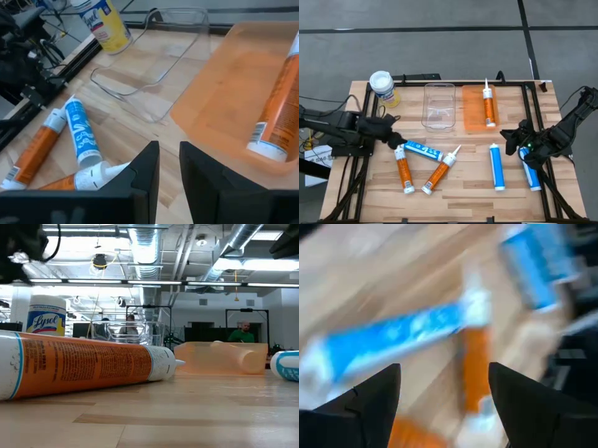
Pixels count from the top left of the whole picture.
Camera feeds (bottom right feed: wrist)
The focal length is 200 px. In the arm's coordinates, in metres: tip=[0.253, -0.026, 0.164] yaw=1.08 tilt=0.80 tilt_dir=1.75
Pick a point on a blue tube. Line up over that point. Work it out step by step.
Blue tube: pixel (395, 339)
Spot straight below the gripper: (358, 367)
Offset right in the picture ~ 0.039 m
Offset up in the picture ~ 0.032 m
Picture right, in the arm's axes = (cos(yaw), sin(yaw)) = (cos(1.08), sin(1.08)) = (0.471, 0.882)
Picture up, in the arm's axes = (-sin(yaw), cos(yaw)) = (-0.882, 0.471)
Move = offset right * picture right + offset up * picture up = 0.039 * (0.471, 0.882) + 0.032 * (-0.882, 0.471) = (-0.010, 0.049) m
New position = tip + move = (0.253, -0.026) + (-0.010, 0.049) = (0.243, 0.023) m
Length of the move = sqrt((-0.010)**2 + 0.049**2) = 0.050 m
Already lined up (within 0.02 m)? 0.050 >= 0.02, so no
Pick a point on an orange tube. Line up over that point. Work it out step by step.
Orange tube: pixel (477, 367)
Spot straight below the gripper: (358, 367)
Offset right in the picture ~ 0.187 m
Offset up in the picture ~ -0.003 m
Picture right, in the arm's axes = (cos(yaw), sin(yaw)) = (cos(1.08), sin(1.08)) = (0.471, 0.882)
Picture up, in the arm's axes = (-sin(yaw), cos(yaw)) = (-0.882, 0.471)
Move = offset right * picture right + offset up * picture up = 0.187 * (0.471, 0.882) + (-0.003) * (-0.882, 0.471) = (0.091, 0.164) m
New position = tip + move = (0.253, -0.026) + (0.091, 0.164) = (0.344, 0.138) m
Length of the move = sqrt(0.091**2 + 0.164**2) = 0.188 m
Already lined up (within 0.02 m)? 0.188 >= 0.02, so no
